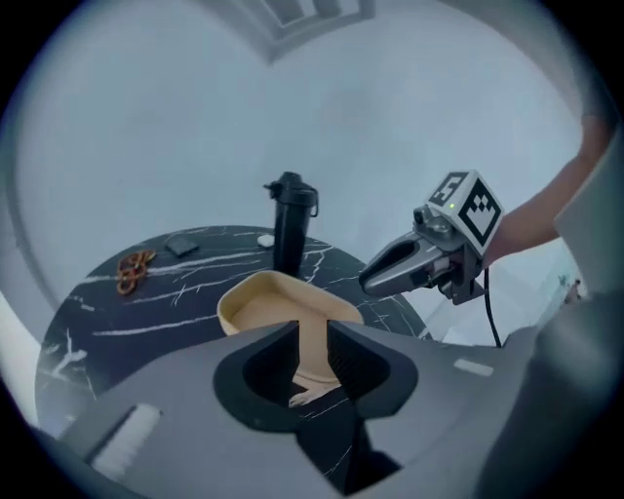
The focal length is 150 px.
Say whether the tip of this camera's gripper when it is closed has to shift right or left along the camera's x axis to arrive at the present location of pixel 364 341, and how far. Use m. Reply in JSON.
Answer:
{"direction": "right", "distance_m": 0.020}

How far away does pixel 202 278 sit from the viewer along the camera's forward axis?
266 millimetres

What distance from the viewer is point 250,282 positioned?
21.2 centimetres

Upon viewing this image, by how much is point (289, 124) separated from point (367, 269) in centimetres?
73.9

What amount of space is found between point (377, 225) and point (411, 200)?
0.191m

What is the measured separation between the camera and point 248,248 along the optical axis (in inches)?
16.27

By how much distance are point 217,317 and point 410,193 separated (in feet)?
2.496

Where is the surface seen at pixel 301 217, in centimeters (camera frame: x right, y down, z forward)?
(-1.8, -6.5, 29.6)

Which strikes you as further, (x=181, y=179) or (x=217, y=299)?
(x=181, y=179)

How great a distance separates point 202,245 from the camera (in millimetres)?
377

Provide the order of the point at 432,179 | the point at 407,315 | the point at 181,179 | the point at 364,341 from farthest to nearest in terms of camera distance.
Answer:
the point at 432,179 → the point at 181,179 → the point at 407,315 → the point at 364,341

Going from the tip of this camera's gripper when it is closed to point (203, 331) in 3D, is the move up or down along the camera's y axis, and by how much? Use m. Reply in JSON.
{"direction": "down", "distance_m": 0.069}

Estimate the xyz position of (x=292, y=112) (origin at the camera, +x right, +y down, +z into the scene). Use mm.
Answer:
(-83, -640, 538)

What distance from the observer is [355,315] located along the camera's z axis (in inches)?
6.79

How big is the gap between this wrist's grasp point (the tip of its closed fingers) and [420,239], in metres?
0.163

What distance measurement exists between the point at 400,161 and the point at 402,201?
17.2cm

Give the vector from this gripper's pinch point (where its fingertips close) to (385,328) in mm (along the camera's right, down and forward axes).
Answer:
(132, 96, 129)

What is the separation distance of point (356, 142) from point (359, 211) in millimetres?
302

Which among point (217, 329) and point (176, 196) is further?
point (176, 196)

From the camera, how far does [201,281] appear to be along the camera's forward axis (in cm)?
25.9

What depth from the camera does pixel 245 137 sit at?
1.817 feet

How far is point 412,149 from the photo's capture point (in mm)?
467

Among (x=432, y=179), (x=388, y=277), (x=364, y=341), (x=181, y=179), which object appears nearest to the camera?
(x=364, y=341)

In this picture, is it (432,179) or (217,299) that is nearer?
(217,299)

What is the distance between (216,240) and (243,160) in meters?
0.427

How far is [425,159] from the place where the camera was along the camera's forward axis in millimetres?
463

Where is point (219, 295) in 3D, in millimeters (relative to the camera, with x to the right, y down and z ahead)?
(-168, 86, 241)
